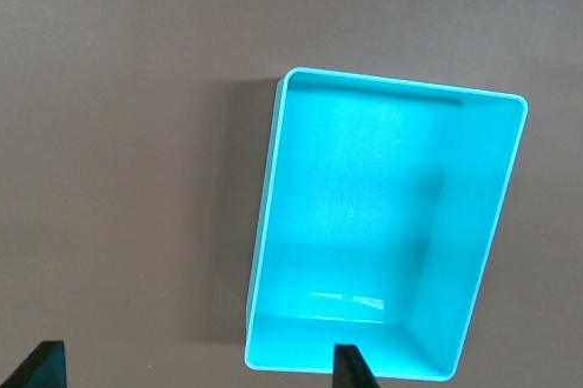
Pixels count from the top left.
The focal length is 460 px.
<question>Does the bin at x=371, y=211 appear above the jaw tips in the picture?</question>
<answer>Yes.</answer>
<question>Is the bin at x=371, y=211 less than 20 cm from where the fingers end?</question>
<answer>No.</answer>
